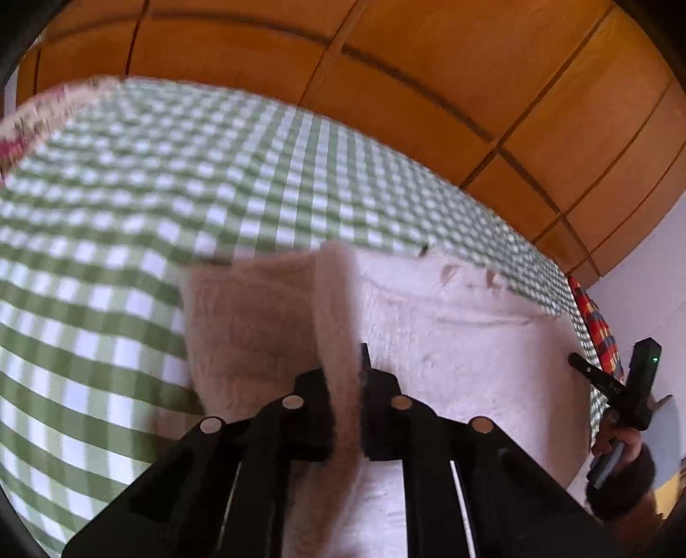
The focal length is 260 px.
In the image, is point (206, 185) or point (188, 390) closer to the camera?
point (188, 390)

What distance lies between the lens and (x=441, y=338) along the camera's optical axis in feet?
0.623

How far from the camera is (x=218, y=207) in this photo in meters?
0.173

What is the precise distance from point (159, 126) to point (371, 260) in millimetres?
267

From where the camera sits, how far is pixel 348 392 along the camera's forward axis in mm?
99

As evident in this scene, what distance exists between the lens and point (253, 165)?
8.74 inches

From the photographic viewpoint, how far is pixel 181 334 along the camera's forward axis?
0.384ft

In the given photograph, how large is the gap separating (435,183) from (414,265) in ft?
0.858

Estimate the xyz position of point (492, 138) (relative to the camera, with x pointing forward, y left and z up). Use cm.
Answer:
(42.2, -31.5, 31.3)

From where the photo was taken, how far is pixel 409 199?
0.326 metres

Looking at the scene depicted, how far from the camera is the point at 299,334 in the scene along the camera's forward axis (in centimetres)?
13.5

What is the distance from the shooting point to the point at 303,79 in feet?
1.106

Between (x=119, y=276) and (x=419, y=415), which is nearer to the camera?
(x=419, y=415)

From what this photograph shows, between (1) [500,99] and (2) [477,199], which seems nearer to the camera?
(1) [500,99]

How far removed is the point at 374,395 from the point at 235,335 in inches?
2.93

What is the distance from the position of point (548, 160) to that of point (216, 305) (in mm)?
725

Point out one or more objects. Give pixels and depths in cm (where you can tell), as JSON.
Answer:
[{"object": "red patterned cloth", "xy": [596, 326]}, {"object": "green-and-white checked bedspread", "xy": [214, 180], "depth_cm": 18.7}, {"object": "pants", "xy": [450, 326], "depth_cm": 20.1}]

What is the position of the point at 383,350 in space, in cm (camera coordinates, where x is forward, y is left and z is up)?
(16.0, -2.6, -3.9)
